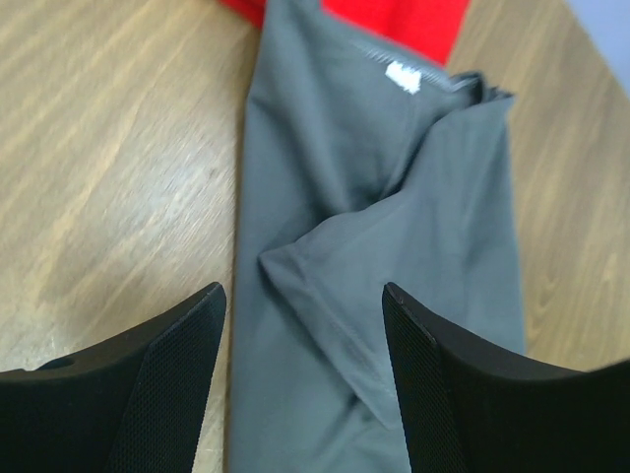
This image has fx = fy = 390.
**What is the direct line distance between the surface at (475, 228) and the surface at (105, 448)? A rough figure will do. Tell me briefly.**
~244 millimeters

**Tell me how far into the scene the surface at (481, 91) sits, measured from the camera. A rough figure will do. Tell me briefly.**
Approximately 266 millimeters.

**Find the depth of the surface at (241, 409). A rough figure will do. Tell me briefly.**
The depth is 184 millimeters.

**Estimate depth: the surface at (475, 228). A rough figure will do. Tell me briefly.**
Depth: 259 millimeters.

**Quick one: depth of the surface at (86, 71)? A rough figure will do. Tell me briefly.**
Depth: 168 millimeters.

**From this vantage point, how far off is the surface at (323, 165)? A rough figure will do. Tell me briefly.**
Roughly 190 millimeters.

